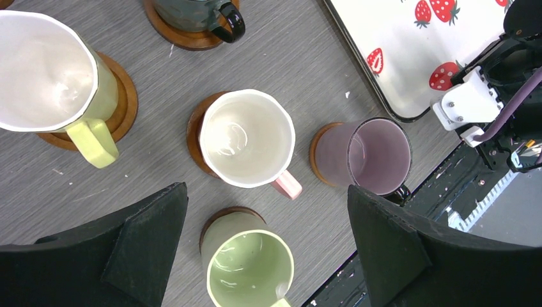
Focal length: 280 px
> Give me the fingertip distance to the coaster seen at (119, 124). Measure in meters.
about 0.232 meters
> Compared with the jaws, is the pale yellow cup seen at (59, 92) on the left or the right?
left
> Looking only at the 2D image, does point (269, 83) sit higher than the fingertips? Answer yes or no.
yes
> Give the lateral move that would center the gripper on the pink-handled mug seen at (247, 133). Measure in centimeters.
2.6 centimeters left
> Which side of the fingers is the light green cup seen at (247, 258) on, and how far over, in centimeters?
2.7 centimeters left
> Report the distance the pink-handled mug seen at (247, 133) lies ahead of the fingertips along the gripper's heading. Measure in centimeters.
about 15.5 centimeters
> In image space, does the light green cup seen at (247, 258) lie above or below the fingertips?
below
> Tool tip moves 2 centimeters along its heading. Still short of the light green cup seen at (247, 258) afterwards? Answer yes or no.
yes
